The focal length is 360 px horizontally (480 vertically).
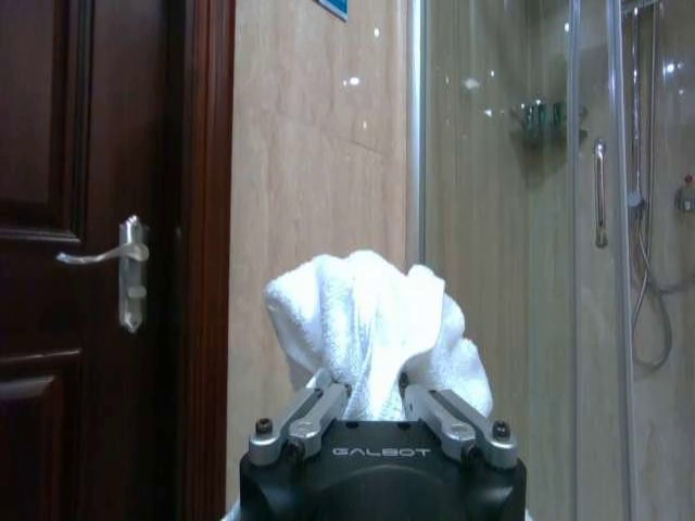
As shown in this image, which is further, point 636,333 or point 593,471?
point 636,333

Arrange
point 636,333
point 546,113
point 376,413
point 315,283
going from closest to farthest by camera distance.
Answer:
point 376,413 → point 315,283 → point 546,113 → point 636,333

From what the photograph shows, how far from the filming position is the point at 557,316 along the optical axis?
699 mm

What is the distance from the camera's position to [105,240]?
56.1 cm

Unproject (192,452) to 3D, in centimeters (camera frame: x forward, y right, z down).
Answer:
(55.5, -25.2, 22.2)

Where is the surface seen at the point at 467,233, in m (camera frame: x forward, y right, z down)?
(0.857, 0.283, -0.058)

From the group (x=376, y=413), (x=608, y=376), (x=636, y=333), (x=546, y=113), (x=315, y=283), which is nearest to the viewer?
(x=376, y=413)

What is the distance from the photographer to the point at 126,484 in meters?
0.572

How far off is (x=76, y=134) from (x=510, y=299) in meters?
0.833

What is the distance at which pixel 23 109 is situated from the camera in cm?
50.0

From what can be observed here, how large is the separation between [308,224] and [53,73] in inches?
17.19

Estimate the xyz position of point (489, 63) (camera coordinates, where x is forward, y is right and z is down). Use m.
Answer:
(0.834, 0.328, -0.362)

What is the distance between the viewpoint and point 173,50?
1.990ft

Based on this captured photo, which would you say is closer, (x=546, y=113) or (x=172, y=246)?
(x=172, y=246)

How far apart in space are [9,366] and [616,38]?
1104 millimetres

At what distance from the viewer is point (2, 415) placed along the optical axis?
0.484 meters

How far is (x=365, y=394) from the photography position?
17.4cm

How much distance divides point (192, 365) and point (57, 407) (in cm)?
19.3

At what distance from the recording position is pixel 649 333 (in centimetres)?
121.4

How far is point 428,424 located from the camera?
0.486 feet

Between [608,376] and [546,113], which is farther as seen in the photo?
[546,113]

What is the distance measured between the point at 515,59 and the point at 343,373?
0.813m

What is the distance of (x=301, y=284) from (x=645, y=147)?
1.536 meters
